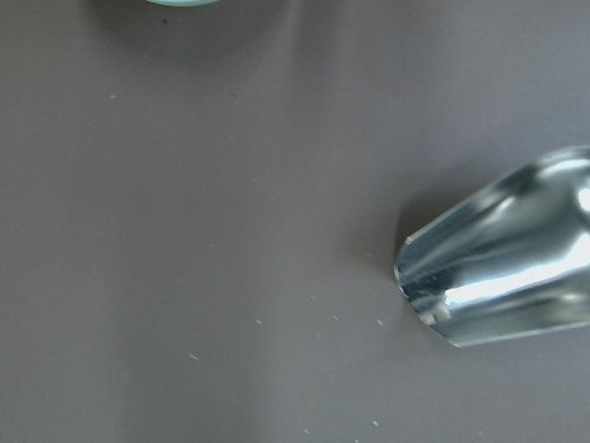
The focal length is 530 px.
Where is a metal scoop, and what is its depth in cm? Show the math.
Pixel: (527, 259)
Endpoints: (505, 178), (533, 334)
Apparent span = √((533 - 505)² + (334 - 178)²) = 158 px
Physical span ≈ 9.2 cm
Distance = focal length · physical span / apparent span = 530 · 9.2 / 158 = 30.9 cm
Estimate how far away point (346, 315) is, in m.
0.331
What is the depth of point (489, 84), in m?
0.327
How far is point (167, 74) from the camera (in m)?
0.338
